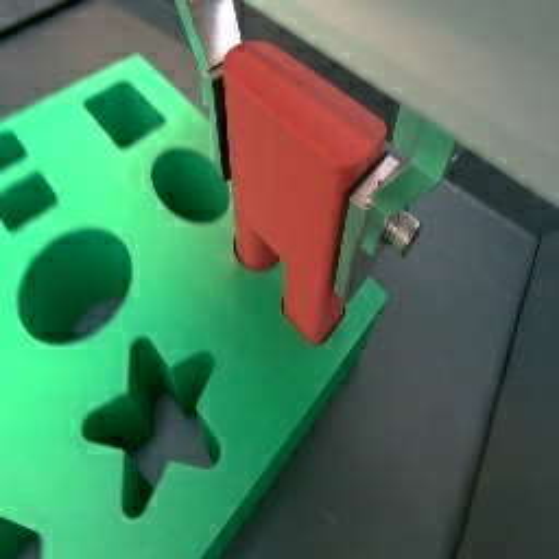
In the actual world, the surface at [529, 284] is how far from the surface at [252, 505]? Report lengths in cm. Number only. 22.4
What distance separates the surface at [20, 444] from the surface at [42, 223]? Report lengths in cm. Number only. 8.9
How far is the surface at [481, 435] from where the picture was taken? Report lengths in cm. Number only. 19.7
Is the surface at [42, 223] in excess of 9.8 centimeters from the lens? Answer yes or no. yes
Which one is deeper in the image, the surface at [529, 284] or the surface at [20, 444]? surface at [529, 284]
